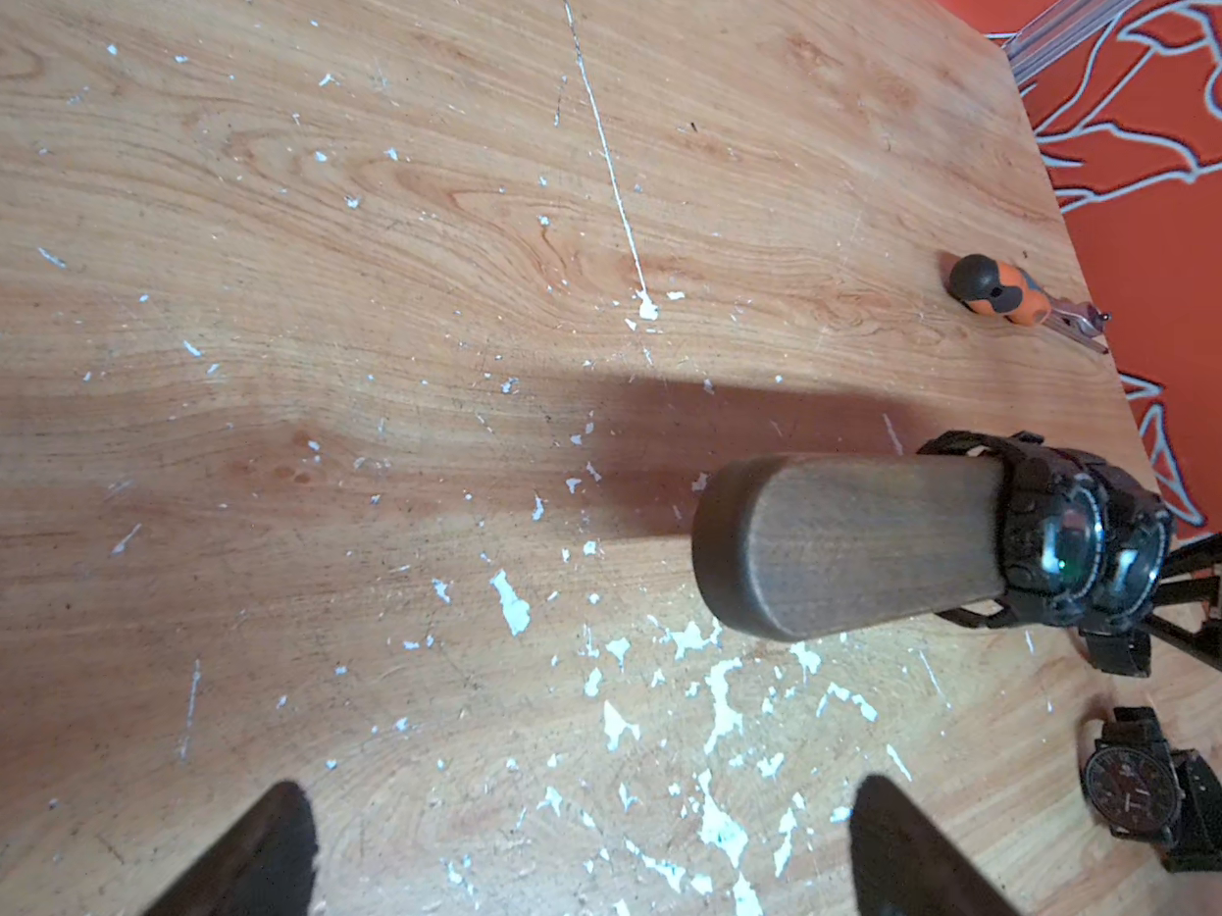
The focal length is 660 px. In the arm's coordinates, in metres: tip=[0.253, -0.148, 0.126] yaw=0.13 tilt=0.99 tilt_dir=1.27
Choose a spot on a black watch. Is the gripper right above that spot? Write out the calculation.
Black watch: pixel (1149, 789)
Spot straight below the gripper: (364, 773)
Error right in the picture: about 0.408 m
Error up in the picture: about -0.020 m
Picture right, in the arm's axes = (cos(yaw), sin(yaw)) = (cos(0.13), sin(0.13)) = (0.992, 0.130)
Picture up, in the arm's axes = (-sin(yaw), cos(yaw)) = (-0.130, 0.992)
Move = error right * picture right + error up * picture up = 0.408 * (0.992, 0.130) + (-0.020) * (-0.130, 0.992) = (0.407, 0.033) m
New position = tip + move = (0.253, -0.148) + (0.407, 0.033) = (0.660, -0.115) m
Length of the move = sqrt(0.407^2 + 0.033^2) = 0.408 m
Lined up (within 0.02 m)? 0.408 >= 0.02, so no
